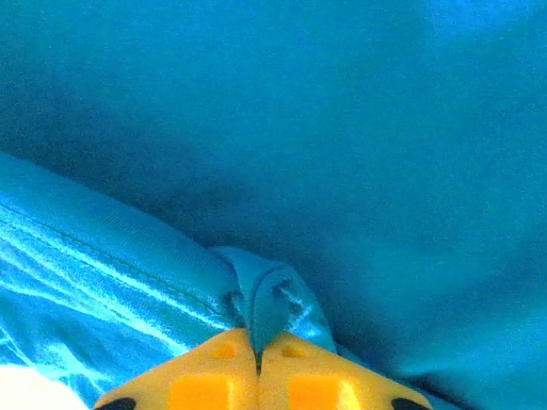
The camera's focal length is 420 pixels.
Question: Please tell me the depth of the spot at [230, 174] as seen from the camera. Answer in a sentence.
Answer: It's roughly 113 millimetres from the lens.

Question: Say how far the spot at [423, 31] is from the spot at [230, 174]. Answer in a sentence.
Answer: The distance is about 59 millimetres.

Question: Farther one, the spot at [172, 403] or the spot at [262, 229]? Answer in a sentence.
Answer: The spot at [262, 229] is the more distant one.

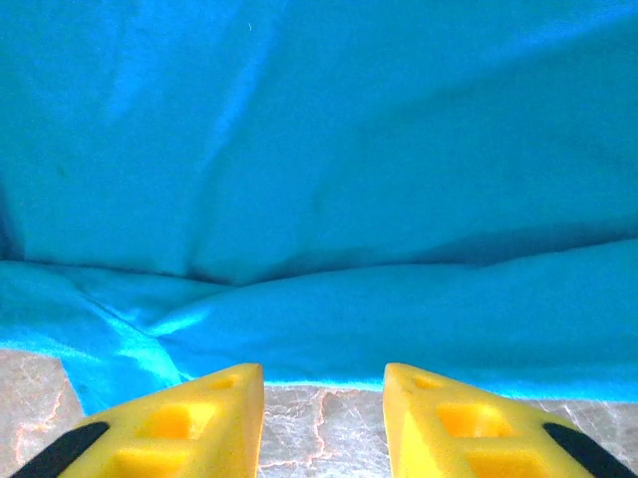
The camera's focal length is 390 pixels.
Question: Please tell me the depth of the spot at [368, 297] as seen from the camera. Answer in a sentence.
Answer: It's roughly 158 millimetres from the lens.

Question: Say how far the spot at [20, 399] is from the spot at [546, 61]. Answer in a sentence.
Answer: The distance is about 476 millimetres.

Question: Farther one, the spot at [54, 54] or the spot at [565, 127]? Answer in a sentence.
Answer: The spot at [54, 54] is the more distant one.

